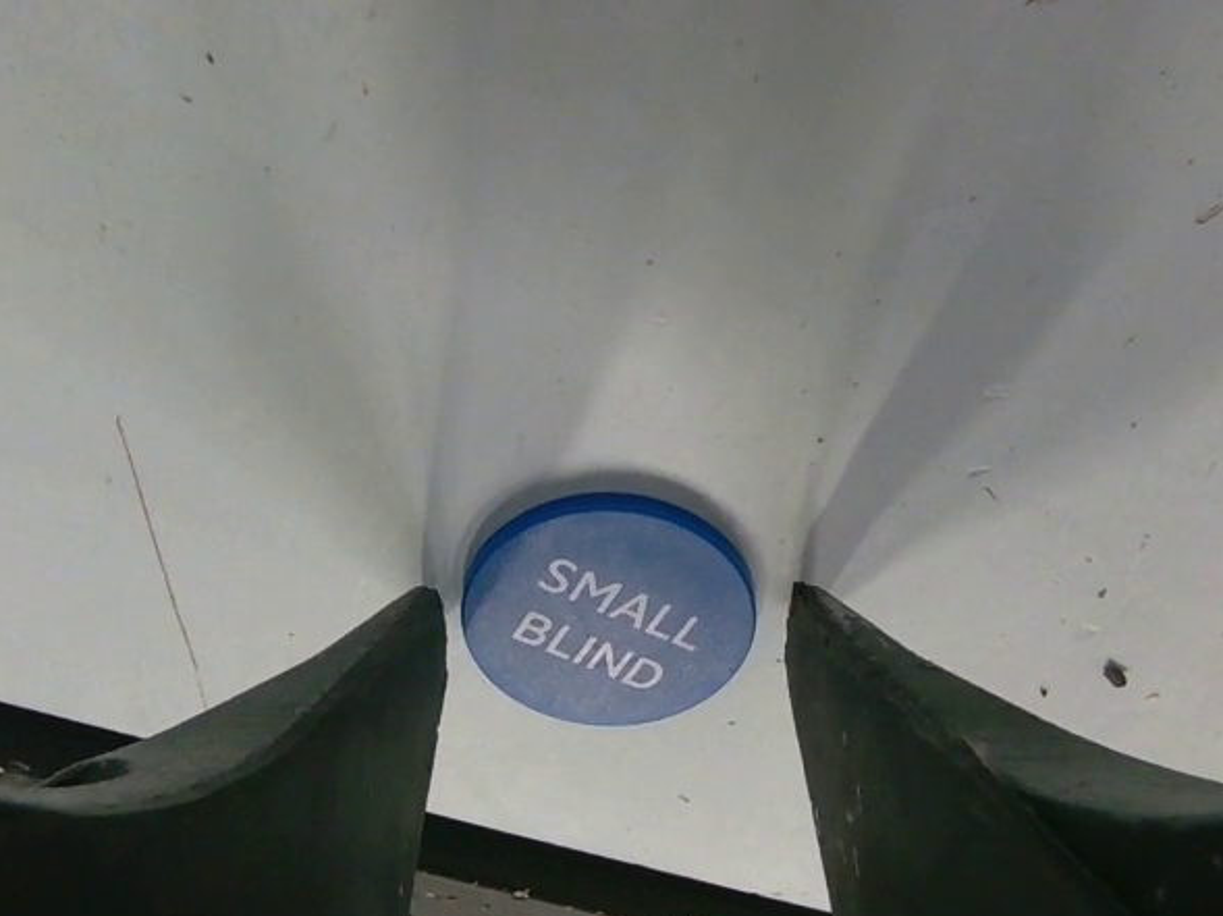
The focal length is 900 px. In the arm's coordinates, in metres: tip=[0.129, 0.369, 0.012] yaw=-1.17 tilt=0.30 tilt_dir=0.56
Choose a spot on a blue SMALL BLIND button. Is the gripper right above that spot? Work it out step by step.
Blue SMALL BLIND button: at (607, 582)
Spot straight below the gripper: (614, 604)
Error right in the picture ~ -0.001 m
Error up in the picture ~ 0.008 m
Picture right, in the arm's axes = (cos(yaw), sin(yaw)) = (cos(-1.17), sin(-1.17)) = (0.390, -0.921)
Picture up, in the arm's axes = (-sin(yaw), cos(yaw)) = (0.921, 0.390)
Move = error right * picture right + error up * picture up = -0.001 * (0.390, -0.921) + 0.008 * (0.921, 0.390) = (0.007, 0.004) m
Goal = tip + move = (0.129, 0.369) + (0.007, 0.004) = (0.136, 0.373) m
Length of the move = sqrt(0.007**2 + 0.004**2) = 0.008 m
Lined up (within 0.02 m)? 0.008 < 0.02, so yes
